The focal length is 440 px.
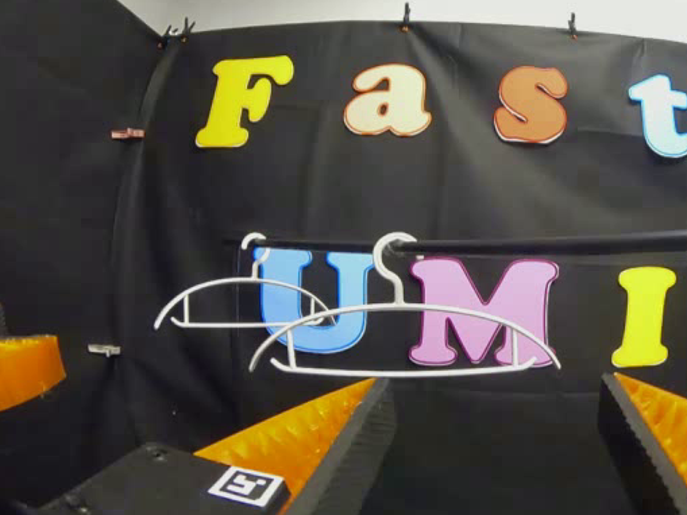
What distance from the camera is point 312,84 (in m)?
1.182

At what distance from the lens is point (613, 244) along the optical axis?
0.302 metres

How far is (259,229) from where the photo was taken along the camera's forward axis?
1.202 m

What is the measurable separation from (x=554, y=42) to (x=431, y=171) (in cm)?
60.6

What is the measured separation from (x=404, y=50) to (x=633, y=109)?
2.323 feet

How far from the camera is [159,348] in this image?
4.105 ft

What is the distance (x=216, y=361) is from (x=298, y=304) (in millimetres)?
367

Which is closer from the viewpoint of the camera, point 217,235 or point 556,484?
point 556,484

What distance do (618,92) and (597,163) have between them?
27.7 centimetres

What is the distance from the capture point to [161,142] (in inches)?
49.60

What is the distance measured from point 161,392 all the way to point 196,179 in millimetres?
758

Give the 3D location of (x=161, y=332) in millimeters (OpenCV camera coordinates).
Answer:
(-582, 276, 1248)

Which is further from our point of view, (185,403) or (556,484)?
(185,403)

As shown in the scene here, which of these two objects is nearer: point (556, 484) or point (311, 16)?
point (556, 484)

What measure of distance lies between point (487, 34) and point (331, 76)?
1.622 ft

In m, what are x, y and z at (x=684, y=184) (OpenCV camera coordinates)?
(0.895, -0.198, 0.869)

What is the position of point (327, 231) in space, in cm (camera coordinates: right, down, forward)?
(-4.2, -7.4, 111.7)

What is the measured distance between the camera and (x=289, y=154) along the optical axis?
118.4cm

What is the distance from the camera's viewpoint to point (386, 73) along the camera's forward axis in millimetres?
1127

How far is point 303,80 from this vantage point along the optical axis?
1.191 metres

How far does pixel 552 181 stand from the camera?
975mm
